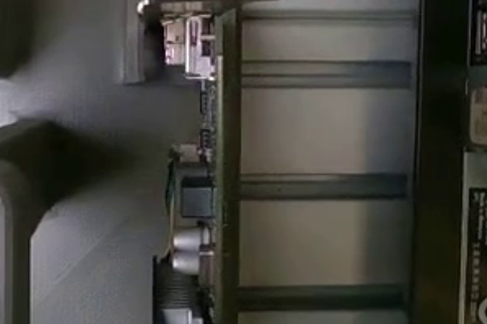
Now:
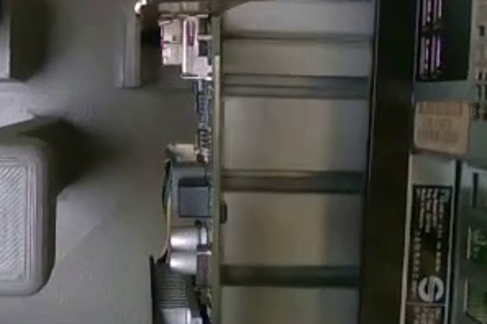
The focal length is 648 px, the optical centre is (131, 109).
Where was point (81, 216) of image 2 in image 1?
[77, 235]
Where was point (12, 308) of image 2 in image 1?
out of view
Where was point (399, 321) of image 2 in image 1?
out of view
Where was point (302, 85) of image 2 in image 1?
[333, 73]
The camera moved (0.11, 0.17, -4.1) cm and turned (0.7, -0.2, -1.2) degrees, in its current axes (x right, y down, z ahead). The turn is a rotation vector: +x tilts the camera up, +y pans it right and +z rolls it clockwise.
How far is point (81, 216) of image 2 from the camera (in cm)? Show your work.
Same point in image 1: (77, 235)
Lens distortion: small
With the camera's turn undone = (77, 235) rotated by (-0.7, 0.2, 1.2) degrees = (76, 242)
Parallax in y = 242 − 216 = 26 px
Pixels from centre = 242 − 109 = 133 px
Depth = (focal length × move down − pixels from centre × move ahead) ÷ parallax = (648 × 0.17 − 133 × (-4.1)) ÷ 26 = (110.16 − (-545.3)) ÷ 26 = 655.46 ÷ 26 = 25.2 cm
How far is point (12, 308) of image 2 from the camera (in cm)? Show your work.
Same point in image 1: out of view, so can't triangulate
Estimated depth ≈ 25.8 cm
